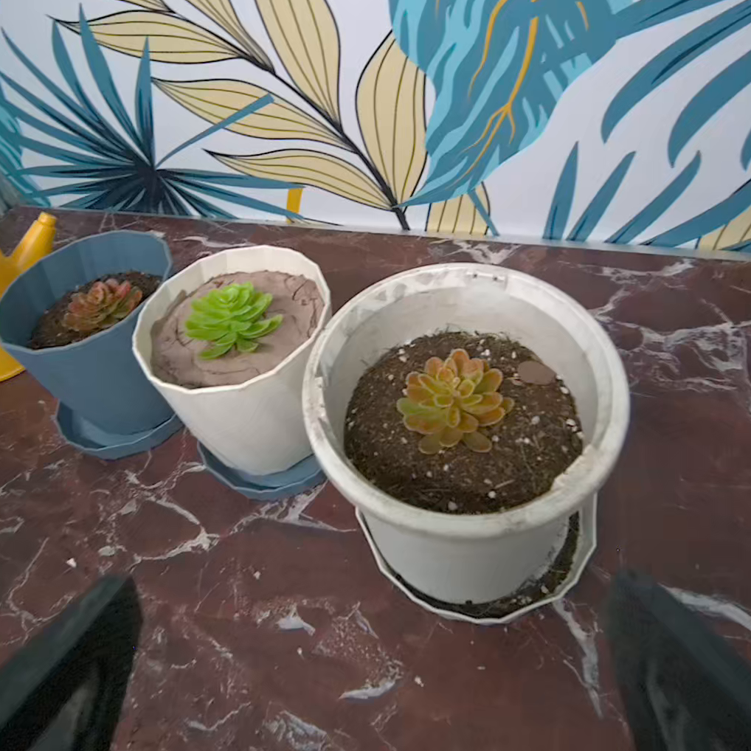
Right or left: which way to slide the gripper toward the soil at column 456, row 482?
Right
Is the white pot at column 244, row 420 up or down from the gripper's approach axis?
Down
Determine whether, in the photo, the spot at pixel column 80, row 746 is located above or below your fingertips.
Below
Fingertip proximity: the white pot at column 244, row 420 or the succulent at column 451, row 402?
The succulent
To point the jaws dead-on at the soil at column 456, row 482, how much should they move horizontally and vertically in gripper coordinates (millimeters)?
Right by 46 mm / down by 109 mm
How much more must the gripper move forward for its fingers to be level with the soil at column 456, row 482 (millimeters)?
Approximately 141 mm
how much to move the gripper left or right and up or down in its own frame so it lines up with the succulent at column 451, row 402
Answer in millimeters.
Right by 45 mm / down by 78 mm
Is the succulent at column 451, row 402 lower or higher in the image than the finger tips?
Higher
